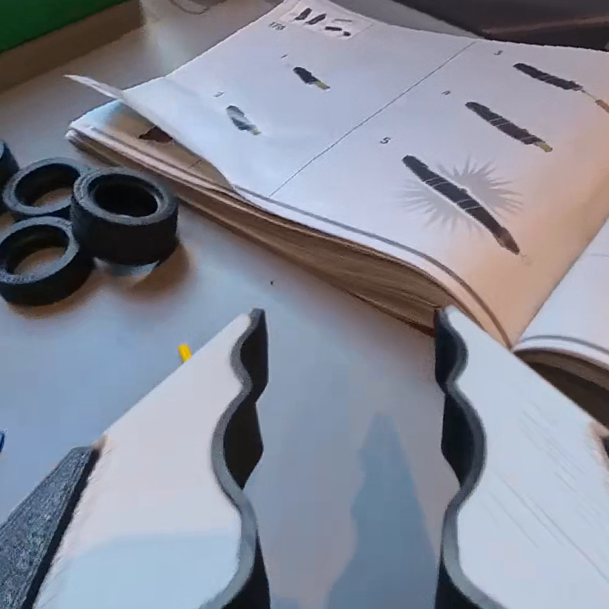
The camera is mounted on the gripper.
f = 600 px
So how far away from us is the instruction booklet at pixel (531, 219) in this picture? about 24.0 centimeters
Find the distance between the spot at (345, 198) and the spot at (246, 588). about 20.8 centimeters
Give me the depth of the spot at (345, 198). about 26.0 centimeters
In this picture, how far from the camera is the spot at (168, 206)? about 27.3 centimeters
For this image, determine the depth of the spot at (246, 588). about 6.8 centimeters
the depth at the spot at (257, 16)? about 42.9 centimeters
